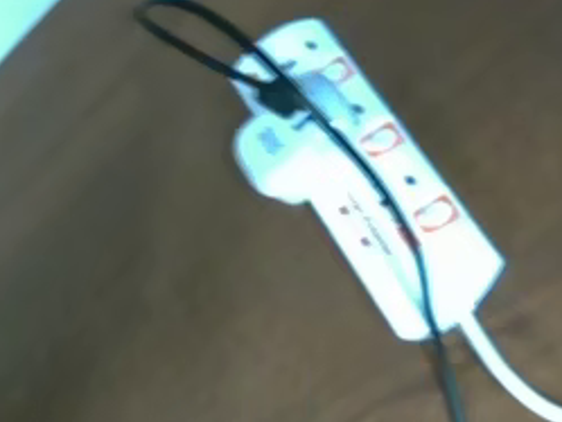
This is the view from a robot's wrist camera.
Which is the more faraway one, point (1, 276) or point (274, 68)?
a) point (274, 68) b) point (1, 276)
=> b
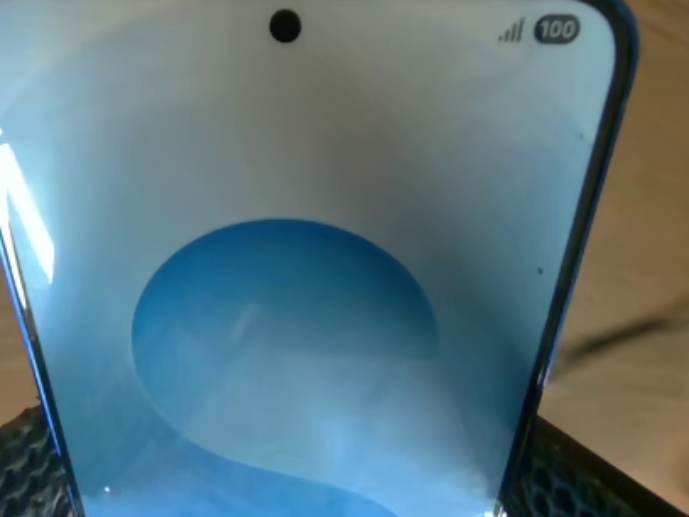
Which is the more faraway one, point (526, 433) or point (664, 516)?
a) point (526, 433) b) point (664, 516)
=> a
